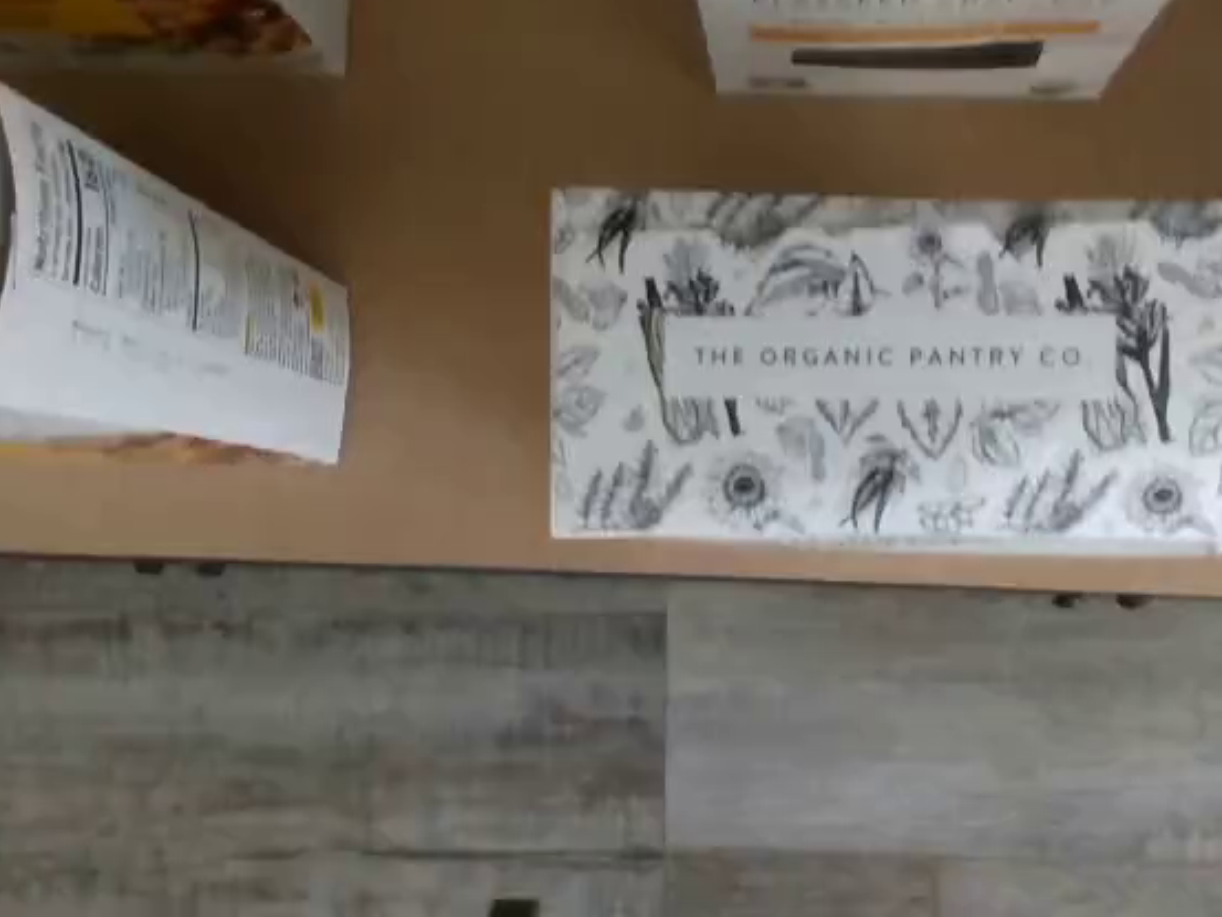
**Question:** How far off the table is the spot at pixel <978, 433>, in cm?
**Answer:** 18.7

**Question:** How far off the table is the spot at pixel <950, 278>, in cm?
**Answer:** 19.0

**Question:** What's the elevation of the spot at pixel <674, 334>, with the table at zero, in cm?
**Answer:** 18.5

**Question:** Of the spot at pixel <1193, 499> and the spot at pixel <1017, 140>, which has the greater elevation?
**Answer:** spot at pixel <1193, 499>

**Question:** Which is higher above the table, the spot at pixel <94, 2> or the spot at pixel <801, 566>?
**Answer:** spot at pixel <94, 2>

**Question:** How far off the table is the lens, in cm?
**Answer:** 41.9

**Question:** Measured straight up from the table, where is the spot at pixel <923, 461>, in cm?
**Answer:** 18.6

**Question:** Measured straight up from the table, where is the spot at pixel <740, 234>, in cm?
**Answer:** 18.6

